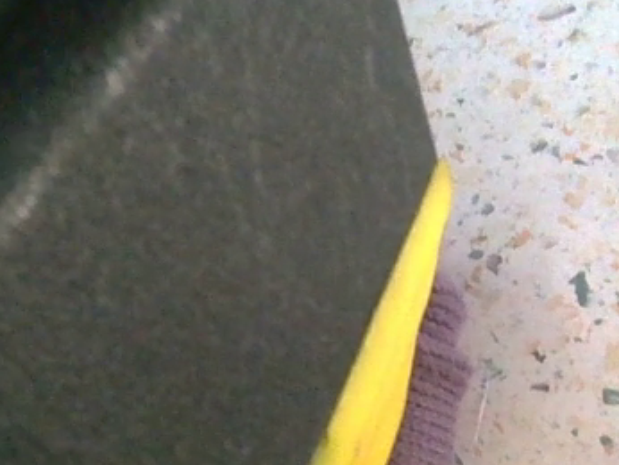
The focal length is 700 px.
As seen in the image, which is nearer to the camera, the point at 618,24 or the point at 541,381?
the point at 541,381

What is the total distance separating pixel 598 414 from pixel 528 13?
0.253ft

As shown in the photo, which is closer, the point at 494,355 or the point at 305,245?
the point at 305,245

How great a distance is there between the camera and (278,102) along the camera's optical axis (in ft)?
0.16

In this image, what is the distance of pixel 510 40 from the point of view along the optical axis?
0.459 ft

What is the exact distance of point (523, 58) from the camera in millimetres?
137

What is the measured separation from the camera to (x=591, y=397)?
0.355ft

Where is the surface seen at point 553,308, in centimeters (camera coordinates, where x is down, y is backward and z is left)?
(1.3, -11.6, -4.0)

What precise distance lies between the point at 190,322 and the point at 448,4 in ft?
0.40

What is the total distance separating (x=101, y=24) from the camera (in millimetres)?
40

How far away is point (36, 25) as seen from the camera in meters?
0.04

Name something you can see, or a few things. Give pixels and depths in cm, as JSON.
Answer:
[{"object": "socks", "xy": [430, 383], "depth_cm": 10.5}]

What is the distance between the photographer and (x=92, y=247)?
37 mm

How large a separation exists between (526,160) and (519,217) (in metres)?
0.01

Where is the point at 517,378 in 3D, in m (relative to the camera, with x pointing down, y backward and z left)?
(0.024, -0.114, -0.034)

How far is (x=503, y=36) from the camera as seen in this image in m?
0.14

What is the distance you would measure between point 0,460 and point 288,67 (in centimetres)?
3.2

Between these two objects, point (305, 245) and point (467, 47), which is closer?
point (305, 245)
